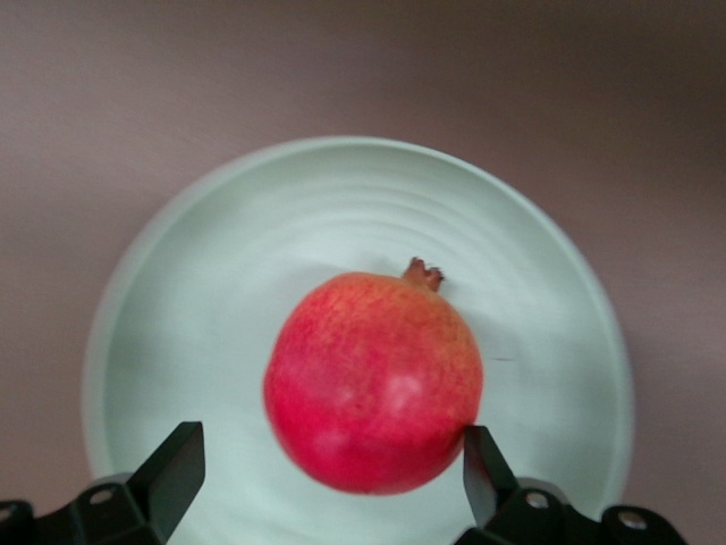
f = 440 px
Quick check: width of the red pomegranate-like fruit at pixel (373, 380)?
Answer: 7.6 centimetres
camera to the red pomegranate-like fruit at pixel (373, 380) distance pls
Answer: 13.5 centimetres
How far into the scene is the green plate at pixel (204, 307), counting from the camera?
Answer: 20.6 centimetres
